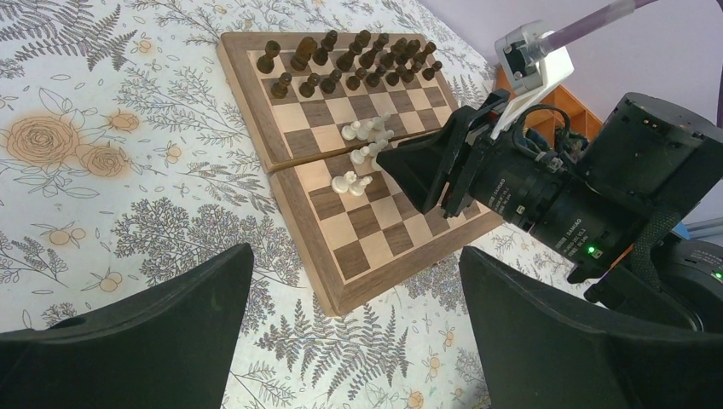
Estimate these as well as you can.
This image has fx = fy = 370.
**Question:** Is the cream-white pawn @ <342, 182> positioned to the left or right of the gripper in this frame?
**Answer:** left

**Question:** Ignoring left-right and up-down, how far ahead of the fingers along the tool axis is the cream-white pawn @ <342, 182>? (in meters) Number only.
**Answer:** 0.171

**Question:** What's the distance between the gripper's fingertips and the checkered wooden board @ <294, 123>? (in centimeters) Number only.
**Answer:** 24.4

